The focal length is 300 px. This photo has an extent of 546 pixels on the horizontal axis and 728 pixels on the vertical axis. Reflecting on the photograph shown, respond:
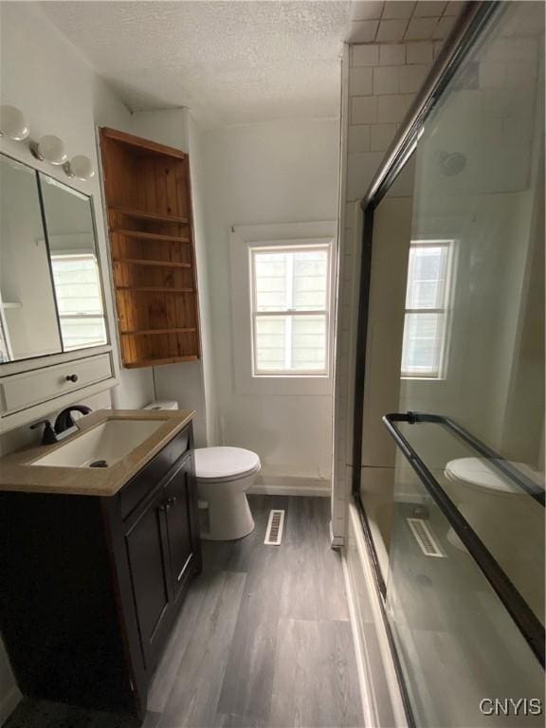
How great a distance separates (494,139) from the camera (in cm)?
99

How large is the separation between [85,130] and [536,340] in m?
2.13

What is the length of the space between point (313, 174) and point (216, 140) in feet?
2.32

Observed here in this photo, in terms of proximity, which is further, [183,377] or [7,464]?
[183,377]

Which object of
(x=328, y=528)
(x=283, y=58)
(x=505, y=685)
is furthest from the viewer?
(x=328, y=528)

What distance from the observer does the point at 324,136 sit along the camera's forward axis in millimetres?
1976

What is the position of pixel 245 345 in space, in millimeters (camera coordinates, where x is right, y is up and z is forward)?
(-204, 139, 2271)

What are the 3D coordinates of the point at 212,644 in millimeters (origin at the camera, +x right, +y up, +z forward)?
(-260, -1208, 1300)

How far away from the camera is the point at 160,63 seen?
1478mm

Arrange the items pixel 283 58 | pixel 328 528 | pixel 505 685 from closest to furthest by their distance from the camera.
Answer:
pixel 505 685 → pixel 283 58 → pixel 328 528

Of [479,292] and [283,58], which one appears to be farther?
[283,58]

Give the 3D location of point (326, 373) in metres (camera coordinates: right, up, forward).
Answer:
(0.40, -0.07, 2.28)

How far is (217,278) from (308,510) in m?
1.80

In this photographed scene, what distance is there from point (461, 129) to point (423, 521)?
1.41 metres

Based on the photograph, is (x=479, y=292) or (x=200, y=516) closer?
(x=479, y=292)

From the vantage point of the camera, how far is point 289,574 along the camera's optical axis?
1.63 m

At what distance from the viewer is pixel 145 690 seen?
1.06 metres

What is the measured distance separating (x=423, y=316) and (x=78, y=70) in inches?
76.3

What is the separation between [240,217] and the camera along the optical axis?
2139 millimetres

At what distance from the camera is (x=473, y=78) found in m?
0.87

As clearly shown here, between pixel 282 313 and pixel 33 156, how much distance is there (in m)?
1.53

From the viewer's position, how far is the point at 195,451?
2.02 meters

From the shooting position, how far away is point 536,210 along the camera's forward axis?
37.7 inches
